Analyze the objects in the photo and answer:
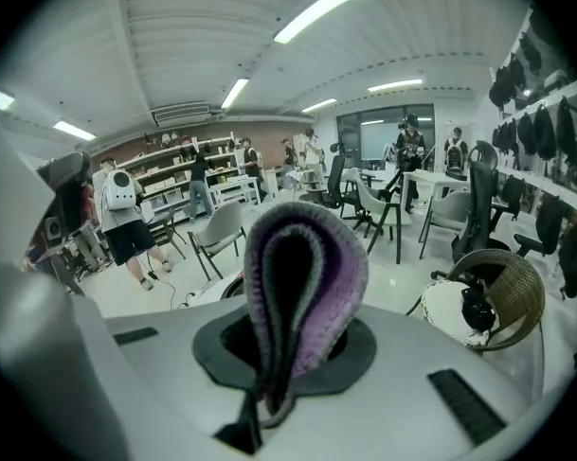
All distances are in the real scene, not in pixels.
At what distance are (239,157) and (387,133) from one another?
472.5cm

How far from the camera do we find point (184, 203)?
10.194ft

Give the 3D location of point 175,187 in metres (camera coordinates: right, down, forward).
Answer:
(-2.837, -1.030, 2.948)

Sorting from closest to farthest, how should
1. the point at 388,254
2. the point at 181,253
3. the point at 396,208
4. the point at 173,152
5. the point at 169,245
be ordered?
the point at 396,208
the point at 388,254
the point at 181,253
the point at 169,245
the point at 173,152

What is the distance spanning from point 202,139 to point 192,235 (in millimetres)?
3708

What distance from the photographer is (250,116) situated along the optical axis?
11.483ft

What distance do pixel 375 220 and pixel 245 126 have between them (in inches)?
180.38

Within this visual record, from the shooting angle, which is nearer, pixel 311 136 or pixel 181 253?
pixel 181 253

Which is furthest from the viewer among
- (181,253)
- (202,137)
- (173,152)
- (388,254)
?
(202,137)

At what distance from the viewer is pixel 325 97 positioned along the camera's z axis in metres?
3.19

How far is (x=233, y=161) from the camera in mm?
3630

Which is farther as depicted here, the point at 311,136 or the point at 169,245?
the point at 311,136

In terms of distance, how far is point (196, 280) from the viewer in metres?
1.43

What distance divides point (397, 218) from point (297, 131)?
535.3 cm

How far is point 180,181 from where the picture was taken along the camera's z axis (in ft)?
9.36

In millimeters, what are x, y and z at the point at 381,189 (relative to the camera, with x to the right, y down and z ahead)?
(1024, -438, 1367)

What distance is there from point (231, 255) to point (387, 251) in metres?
1.88

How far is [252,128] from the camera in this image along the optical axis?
12.641ft

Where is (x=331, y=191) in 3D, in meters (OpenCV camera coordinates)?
(0.556, -0.503, 1.769)

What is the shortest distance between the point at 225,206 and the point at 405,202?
2.22m

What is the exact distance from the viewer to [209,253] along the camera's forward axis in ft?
3.75

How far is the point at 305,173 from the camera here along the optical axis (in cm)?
299.2

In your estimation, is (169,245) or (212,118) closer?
(169,245)
